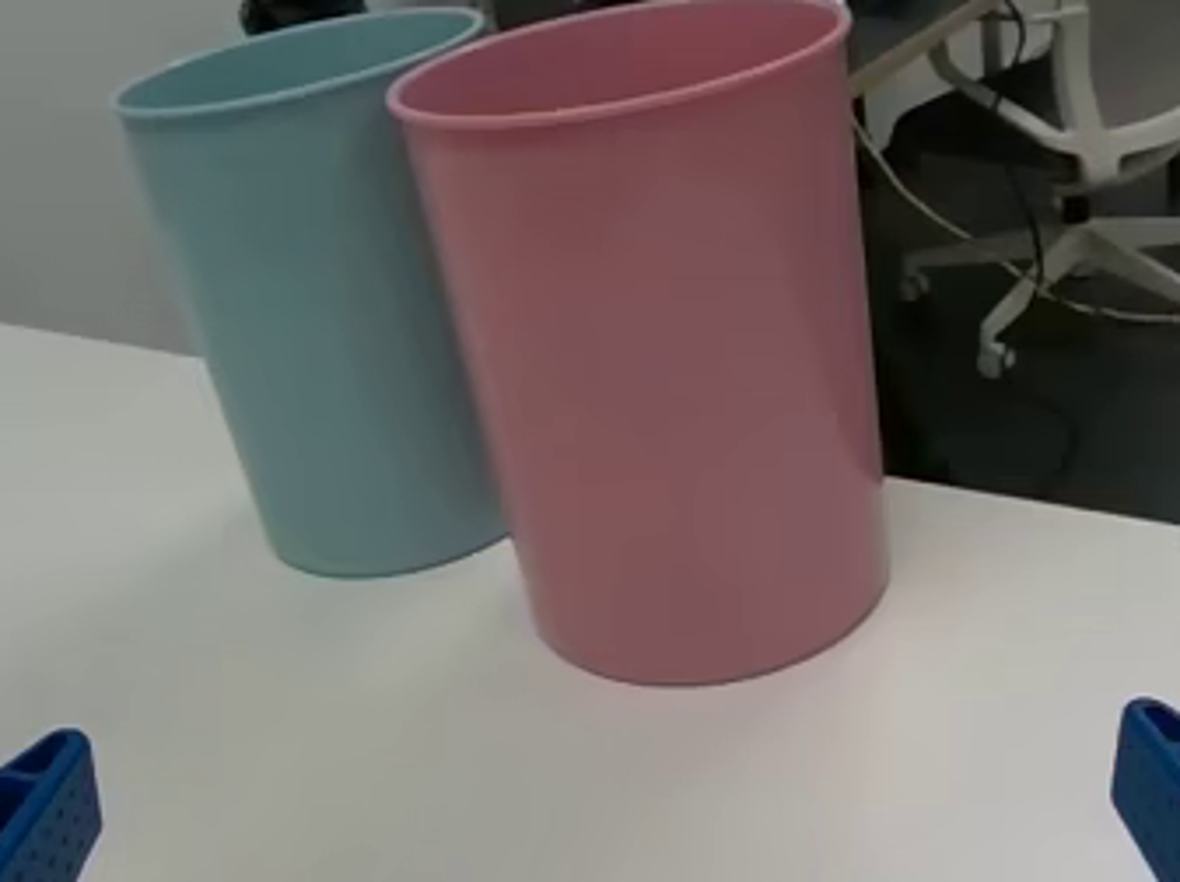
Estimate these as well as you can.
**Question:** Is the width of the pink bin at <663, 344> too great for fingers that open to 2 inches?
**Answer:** Yes.

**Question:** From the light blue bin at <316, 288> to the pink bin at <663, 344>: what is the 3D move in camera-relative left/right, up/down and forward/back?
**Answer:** Right: 5.3 inches, down: 1.0 inches and back: 4.5 inches.

